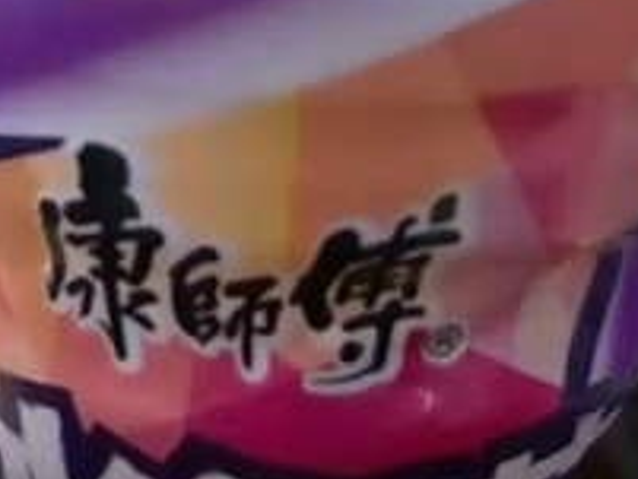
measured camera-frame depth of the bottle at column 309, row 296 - 6.3cm
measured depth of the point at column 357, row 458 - 7.0cm
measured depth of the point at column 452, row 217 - 6.2cm
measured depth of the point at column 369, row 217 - 6.1cm
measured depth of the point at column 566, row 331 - 7.1cm
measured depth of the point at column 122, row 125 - 5.8cm
